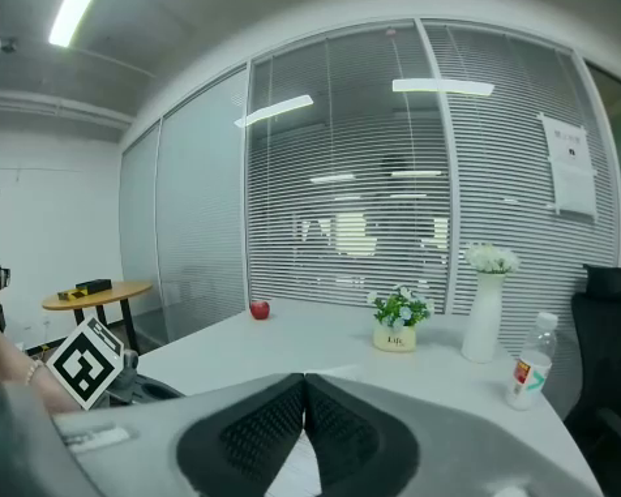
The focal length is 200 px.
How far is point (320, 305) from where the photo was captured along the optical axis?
0.955 meters

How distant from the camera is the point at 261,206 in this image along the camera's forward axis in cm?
115.6

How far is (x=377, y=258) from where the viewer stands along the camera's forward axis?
91.1 cm

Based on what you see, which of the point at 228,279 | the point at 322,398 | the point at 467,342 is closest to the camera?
the point at 322,398

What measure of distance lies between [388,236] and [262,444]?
93.2 cm

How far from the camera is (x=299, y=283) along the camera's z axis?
1.063m

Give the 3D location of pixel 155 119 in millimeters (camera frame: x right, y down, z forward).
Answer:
(-1678, -1495, 1685)

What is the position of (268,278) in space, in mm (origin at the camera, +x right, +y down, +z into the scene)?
(-252, 176, 1141)

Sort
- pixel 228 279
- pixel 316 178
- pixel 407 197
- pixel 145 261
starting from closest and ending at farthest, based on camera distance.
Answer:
pixel 407 197 < pixel 316 178 < pixel 228 279 < pixel 145 261

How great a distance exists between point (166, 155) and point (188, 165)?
17.49 inches

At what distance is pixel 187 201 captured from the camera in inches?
56.21

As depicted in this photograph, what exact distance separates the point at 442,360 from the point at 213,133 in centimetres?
183.7

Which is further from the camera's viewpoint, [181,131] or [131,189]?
[131,189]

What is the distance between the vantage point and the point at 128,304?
1.329m

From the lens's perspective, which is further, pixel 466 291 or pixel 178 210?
pixel 178 210

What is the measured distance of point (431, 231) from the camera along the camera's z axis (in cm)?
82.3

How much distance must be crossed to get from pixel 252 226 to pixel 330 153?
2.004 ft

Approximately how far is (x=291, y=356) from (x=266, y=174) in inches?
39.92

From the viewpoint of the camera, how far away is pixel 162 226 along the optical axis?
5.172 ft

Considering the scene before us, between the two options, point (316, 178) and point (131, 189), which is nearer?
point (316, 178)

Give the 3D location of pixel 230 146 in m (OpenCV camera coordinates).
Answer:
(-0.543, -0.714, 1.255)

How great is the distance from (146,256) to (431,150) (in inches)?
98.47

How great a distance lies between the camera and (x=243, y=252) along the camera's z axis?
119.4 cm
